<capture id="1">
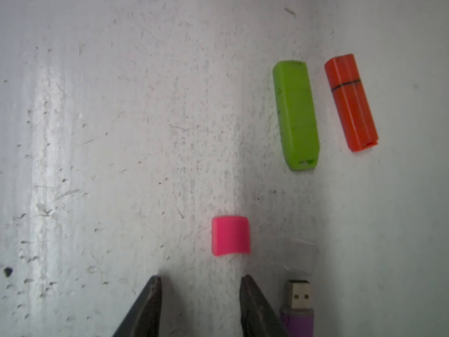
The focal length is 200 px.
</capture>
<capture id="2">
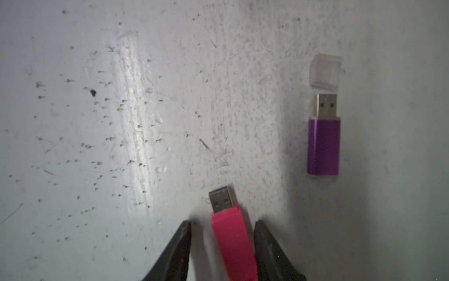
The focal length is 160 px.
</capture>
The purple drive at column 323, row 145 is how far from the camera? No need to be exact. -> 93 millimetres
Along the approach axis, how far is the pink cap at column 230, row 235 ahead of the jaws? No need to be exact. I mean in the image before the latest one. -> 14 millimetres
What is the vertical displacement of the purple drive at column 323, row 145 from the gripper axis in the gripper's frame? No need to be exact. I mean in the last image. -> 43 millimetres up
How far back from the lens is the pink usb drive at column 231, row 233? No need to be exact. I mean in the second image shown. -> 90 millimetres
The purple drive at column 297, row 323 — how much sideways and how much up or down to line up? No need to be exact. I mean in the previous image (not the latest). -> 49 millimetres right and 25 millimetres down
